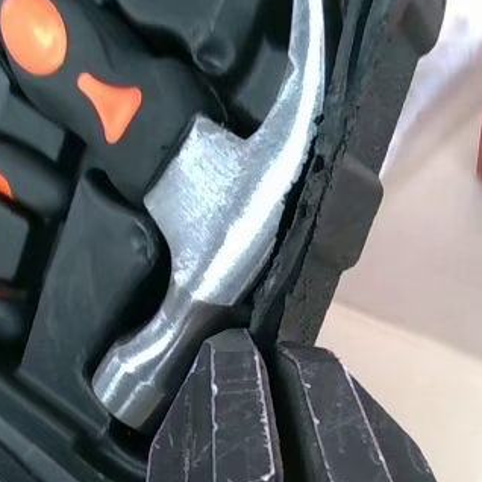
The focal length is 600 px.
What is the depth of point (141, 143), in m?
0.120
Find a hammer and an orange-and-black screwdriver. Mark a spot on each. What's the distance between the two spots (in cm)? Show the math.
Hammer: at (215, 202), depth ≈ 10.9 cm
Orange-and-black screwdriver: at (81, 62), depth ≈ 13.0 cm
Difference across the image ≈ 4.6 cm
Depth difference = 13.0 − 10.9 = 2.1 cm
Total distance = √(difference across the image² + depth difference²) = √(4.6² + 2.1²) = 5.1 cm
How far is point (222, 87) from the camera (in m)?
0.113
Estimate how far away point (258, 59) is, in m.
0.110
